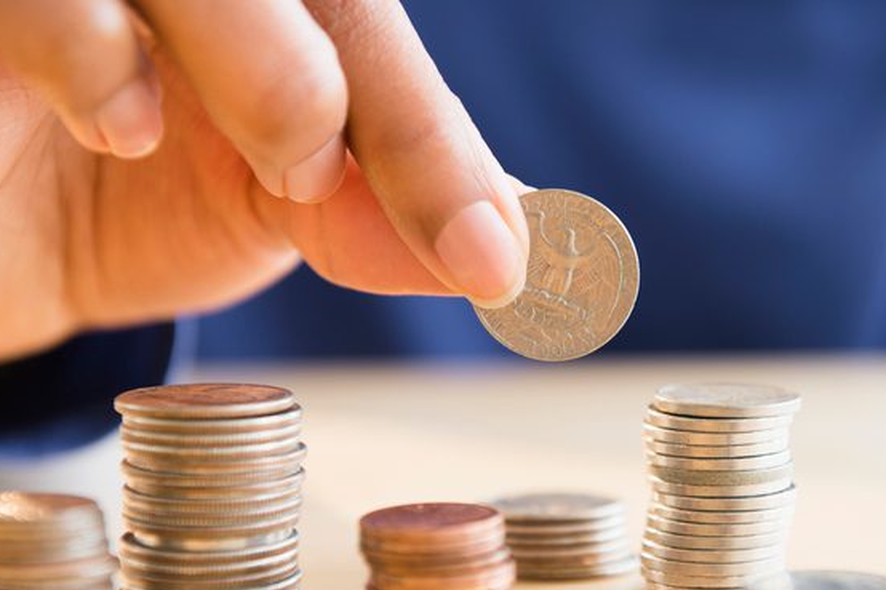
pixel (306, 175) camera depth: 31.2 cm
camera depth of the silver coin at (205, 402): 31.1 cm
camera range to pixel (171, 250): 42.1 cm
pixel (381, 562) camera range: 30.0 cm
camera range to pixel (224, 554): 31.0 cm
